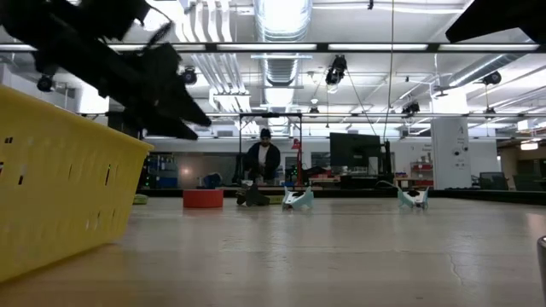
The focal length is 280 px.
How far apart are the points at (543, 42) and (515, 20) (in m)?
0.080
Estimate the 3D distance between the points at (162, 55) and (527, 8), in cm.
36.1
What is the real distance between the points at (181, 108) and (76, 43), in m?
0.147
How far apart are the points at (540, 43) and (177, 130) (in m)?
0.474
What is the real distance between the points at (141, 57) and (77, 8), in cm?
8.8
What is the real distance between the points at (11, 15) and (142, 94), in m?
0.195
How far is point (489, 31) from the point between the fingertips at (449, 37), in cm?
3.4
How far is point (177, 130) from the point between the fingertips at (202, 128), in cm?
4.8
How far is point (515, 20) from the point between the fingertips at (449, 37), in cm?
5.3
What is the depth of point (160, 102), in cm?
34.1
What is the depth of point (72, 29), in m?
0.344
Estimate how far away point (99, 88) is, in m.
0.370
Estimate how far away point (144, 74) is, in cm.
30.8
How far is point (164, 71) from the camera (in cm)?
31.9
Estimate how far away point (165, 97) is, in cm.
34.8
